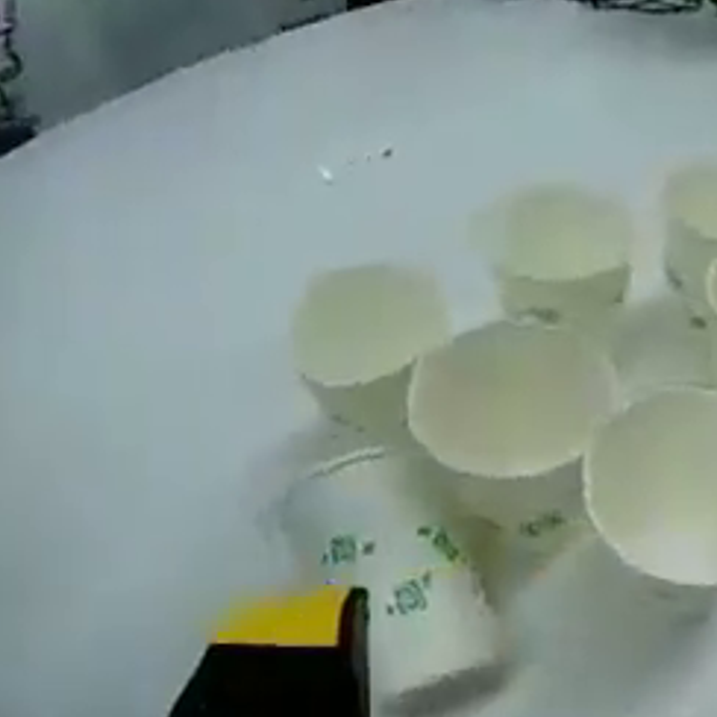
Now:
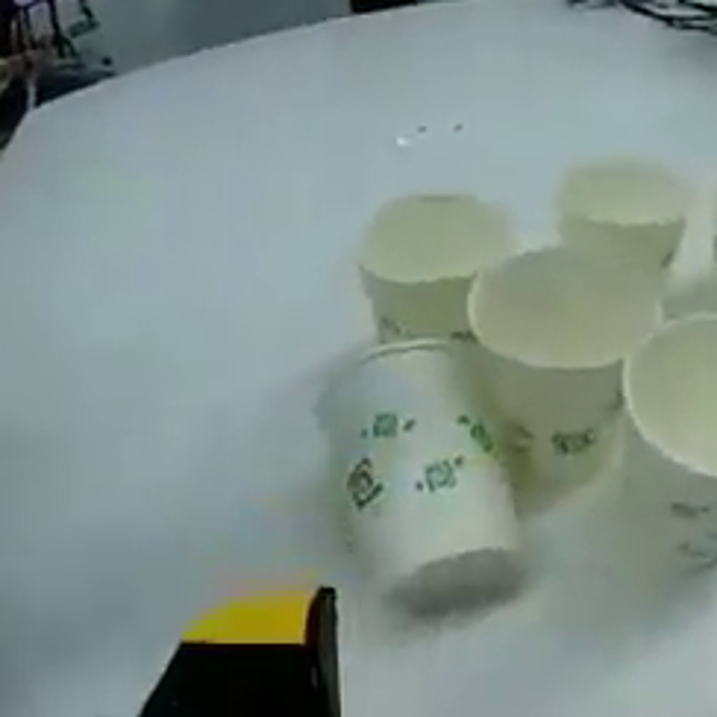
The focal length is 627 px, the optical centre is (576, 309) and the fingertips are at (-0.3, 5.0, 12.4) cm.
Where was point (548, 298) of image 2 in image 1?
[492, 383]
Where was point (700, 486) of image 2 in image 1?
[676, 586]
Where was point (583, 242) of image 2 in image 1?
[524, 305]
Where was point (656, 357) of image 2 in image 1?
[615, 439]
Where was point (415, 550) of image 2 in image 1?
[397, 675]
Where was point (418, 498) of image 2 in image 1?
[391, 622]
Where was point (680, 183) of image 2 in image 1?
[621, 209]
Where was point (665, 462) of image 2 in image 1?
[635, 569]
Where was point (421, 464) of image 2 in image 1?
[388, 586]
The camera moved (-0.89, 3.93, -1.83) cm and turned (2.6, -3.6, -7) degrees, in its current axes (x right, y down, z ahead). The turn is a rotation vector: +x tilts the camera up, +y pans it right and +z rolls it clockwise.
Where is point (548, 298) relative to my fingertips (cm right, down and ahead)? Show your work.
In image 1: (492, 383)
Lens distortion: small
With the camera's turn undone = (492, 383) rotated by (-2.6, 3.6, 7) degrees = (521, 403)
Shift in y = 403 - 298 = 105 px
Pixels from centre = 403 - 309 = 94 px
Depth = (focal length * move down - pixels from centre * move ahead) / shift = (627 * 3.93 - 94 * (-1.83)) / 105 = (2464.11 - (-172.02)) / 105 = 2636.13 / 105 = 25.1 cm
Right of the camera = (x - centre x) * depth / focal length = (548 - 576) * 25.1 / 627 = -1.1 cm
Down from the camera = (y - centre y) * depth / focal length = (298 - 309) * 25.1 / 627 = -0.4 cm
From the fingertips = (right, down, depth) - fingertips = (-1.1, -0.4, 25.1) - (-0.3, 5.0, 12.4) = (-0.8, -5.4, 12.7) cm
Between the fingers? no
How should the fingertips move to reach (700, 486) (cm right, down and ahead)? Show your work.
In image 1: (676, 586)
Lens distortion: too large to triangulate
Depth by eye ≈ 18.7 cm
Right of the camera ≈ 3.9 cm
Down from the camera ≈ 5.5 cm
From the fingertips = (right, down, depth) - fingertips = (3.9, 5.5, 18.7) - (-0.3, 5.0, 12.4) = (4.2, 0.5, 6.3) cm
Between the fingers? no
